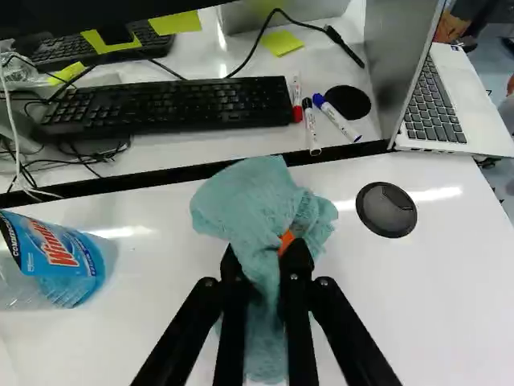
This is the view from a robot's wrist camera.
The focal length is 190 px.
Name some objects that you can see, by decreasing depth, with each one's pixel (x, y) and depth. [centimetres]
1. black cable: [332, 34], 43.7 cm
2. yellow sticky note: [281, 43], 43.2 cm
3. black keyboard: [52, 54], 40.2 cm
4. yellow sticky note: [75, 68], 37.9 cm
5. silver laptop: [430, 96], 35.5 cm
6. whiteboard marker: [325, 107], 34.6 cm
7. black keyboard: [430, 114], 33.9 cm
8. black keyboard: [103, 112], 31.9 cm
9. yellow sticky note: [188, 21], 30.0 cm

